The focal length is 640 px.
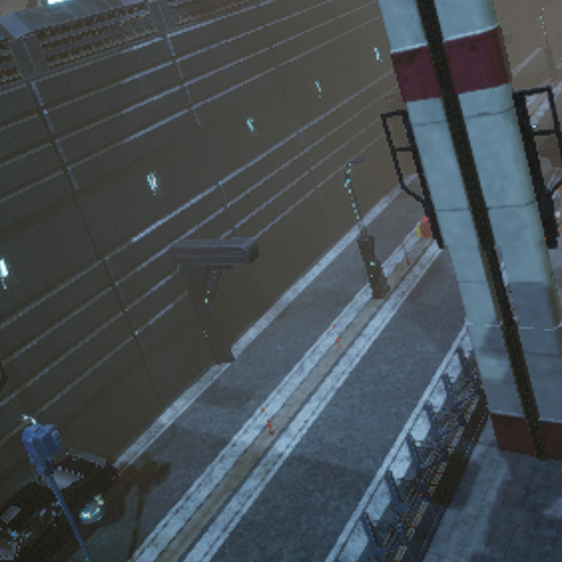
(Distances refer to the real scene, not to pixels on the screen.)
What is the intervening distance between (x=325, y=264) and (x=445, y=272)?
19.9 ft

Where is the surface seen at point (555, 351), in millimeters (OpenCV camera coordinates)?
(5922, 1389, 14400)

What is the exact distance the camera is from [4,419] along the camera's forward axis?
1860 cm

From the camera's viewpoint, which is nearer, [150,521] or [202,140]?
[150,521]

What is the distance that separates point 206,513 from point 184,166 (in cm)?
1167

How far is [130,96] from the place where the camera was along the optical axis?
834 inches

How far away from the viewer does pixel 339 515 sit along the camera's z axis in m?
16.8

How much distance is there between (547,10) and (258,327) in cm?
5269

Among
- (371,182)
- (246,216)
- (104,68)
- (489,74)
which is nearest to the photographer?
(489,74)

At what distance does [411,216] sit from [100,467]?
18.9 meters

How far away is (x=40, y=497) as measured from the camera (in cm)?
1774

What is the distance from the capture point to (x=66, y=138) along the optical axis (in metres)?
19.4

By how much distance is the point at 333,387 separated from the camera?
21.3 meters

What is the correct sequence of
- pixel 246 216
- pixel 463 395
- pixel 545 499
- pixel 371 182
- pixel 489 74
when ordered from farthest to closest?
1. pixel 371 182
2. pixel 246 216
3. pixel 463 395
4. pixel 545 499
5. pixel 489 74

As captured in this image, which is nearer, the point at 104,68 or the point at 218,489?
the point at 218,489

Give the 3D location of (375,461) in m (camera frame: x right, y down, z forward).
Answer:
(2.47, 4.51, 17.96)

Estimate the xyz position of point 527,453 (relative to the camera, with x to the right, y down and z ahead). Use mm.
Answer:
(5867, 3914, 16358)

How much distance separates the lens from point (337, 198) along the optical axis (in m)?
31.6

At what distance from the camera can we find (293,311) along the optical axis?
2661 centimetres

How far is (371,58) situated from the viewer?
112ft

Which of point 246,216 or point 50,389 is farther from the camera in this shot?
point 246,216

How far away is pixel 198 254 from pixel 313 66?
12.7 metres

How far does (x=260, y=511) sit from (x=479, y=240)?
9068mm
